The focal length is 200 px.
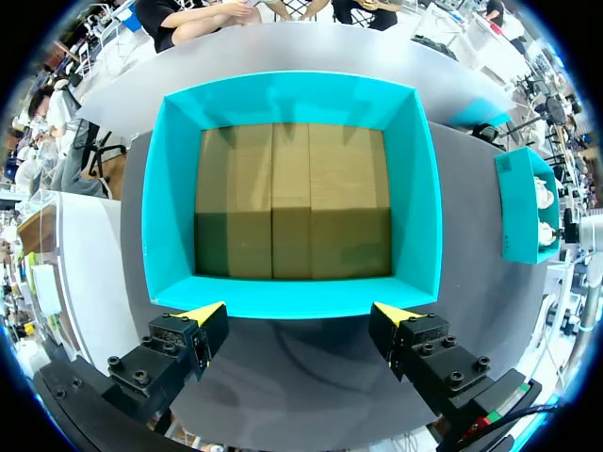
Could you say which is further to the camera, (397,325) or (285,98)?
(285,98)

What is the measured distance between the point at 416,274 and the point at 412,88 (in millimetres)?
269

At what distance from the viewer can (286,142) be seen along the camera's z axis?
1.081 feet

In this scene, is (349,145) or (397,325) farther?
(349,145)

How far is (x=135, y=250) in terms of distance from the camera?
13.22 inches

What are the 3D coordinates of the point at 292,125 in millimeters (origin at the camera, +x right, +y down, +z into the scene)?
(-13, -192, 329)

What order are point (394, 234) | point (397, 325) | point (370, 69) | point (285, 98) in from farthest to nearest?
point (370, 69) → point (394, 234) → point (285, 98) → point (397, 325)

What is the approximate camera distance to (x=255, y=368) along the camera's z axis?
1.109 ft

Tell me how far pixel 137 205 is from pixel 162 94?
2.215ft

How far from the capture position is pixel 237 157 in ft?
1.08

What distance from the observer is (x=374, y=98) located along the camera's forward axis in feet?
0.78

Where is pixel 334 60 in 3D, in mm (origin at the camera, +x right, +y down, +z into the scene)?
(141, -702, 591)

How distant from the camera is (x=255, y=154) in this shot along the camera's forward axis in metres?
0.33

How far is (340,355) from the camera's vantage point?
339 millimetres

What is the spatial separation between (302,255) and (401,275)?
170 mm

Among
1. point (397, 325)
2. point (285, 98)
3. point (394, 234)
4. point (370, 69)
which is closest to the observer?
point (397, 325)

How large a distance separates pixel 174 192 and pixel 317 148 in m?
0.25

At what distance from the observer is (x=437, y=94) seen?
69.6cm

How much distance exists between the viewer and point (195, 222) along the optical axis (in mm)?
330

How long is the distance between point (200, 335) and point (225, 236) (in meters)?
0.28

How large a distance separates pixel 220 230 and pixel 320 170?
0.20 meters

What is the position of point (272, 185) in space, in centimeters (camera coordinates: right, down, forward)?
(-4.6, -7.8, 33.1)

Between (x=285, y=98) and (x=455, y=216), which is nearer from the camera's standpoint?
(x=285, y=98)
